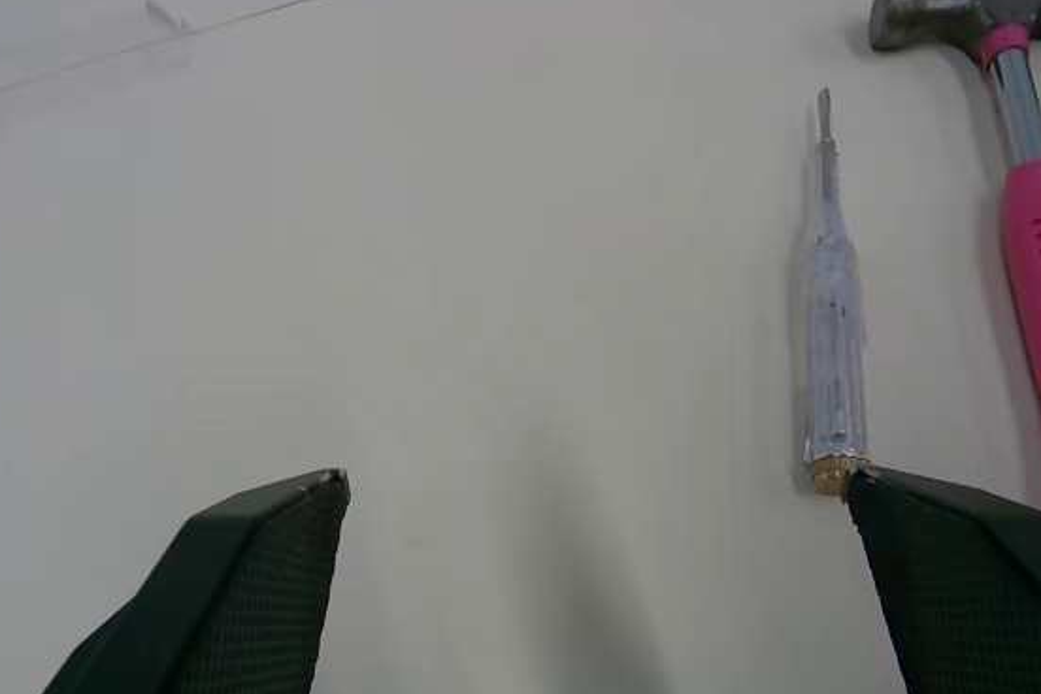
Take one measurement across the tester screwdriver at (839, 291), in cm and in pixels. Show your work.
Physical size: about 1.3 cm
Opposite edges: (806, 292), (859, 291)
Size in pixels = sqrt((859 - 806)^2 + (292 - 291)^2) = 53 px
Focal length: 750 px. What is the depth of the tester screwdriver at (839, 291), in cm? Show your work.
Distance = focal length * physical size / size in pixels = 750 * 1.3 / 53 = 18.4 cm
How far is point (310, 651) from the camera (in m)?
0.088
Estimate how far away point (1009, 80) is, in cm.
21.4
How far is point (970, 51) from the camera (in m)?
0.226
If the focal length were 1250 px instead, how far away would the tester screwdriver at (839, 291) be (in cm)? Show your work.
Distance = focal length * physical size / size in pixels = 1250 * 1.3 / 53 = 30.7 cm
